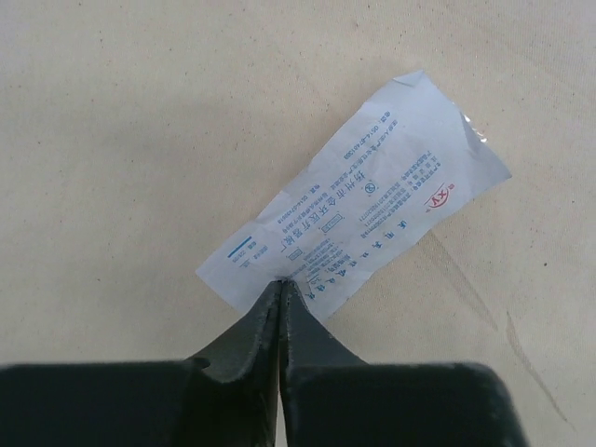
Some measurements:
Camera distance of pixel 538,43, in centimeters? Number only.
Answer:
13
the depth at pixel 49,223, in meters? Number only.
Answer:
0.15
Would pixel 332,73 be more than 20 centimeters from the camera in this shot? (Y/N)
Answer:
N
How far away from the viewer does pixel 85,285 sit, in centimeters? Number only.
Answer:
15
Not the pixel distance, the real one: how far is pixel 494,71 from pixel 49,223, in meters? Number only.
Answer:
0.18
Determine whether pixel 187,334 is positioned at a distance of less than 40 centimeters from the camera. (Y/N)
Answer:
Y
